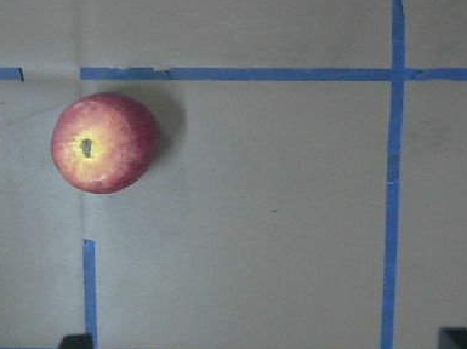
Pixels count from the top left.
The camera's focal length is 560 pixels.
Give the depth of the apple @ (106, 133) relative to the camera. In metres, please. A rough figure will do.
0.39

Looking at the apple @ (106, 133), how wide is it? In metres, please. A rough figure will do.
0.07

